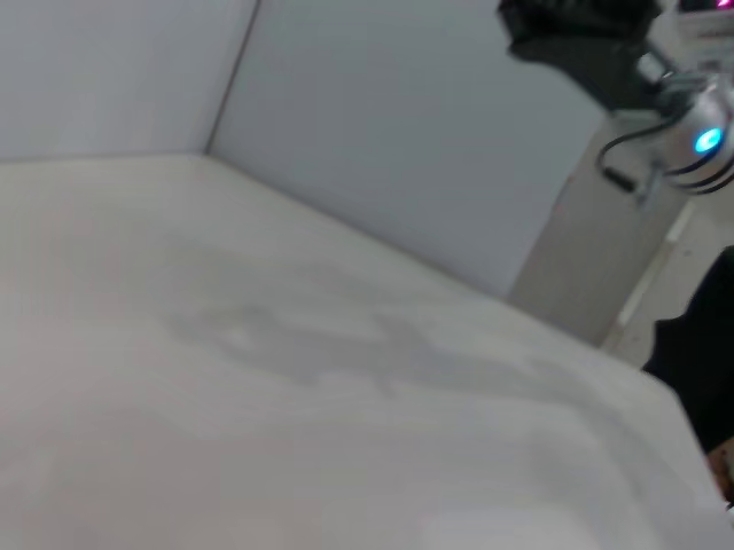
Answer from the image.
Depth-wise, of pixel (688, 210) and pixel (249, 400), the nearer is pixel (249, 400).
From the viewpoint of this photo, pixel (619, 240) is 180.1 cm away.
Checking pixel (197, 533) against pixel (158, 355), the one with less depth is pixel (197, 533).
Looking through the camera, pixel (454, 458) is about 41.2 cm away.
